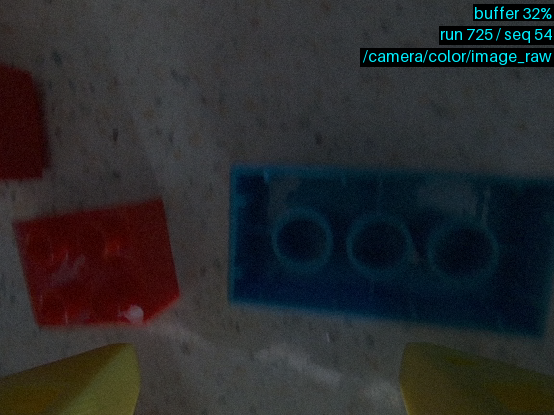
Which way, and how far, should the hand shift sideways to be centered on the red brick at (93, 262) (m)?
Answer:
My estimate is 0.046 m left.
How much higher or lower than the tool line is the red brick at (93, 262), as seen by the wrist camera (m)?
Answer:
A correction of 0.020 m up.
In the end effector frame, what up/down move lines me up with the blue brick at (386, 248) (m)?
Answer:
Just 0.032 m up.
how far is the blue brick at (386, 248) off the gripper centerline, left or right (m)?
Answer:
0.025 m right, roughly.
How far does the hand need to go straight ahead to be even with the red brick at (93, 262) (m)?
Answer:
About 0.015 m.
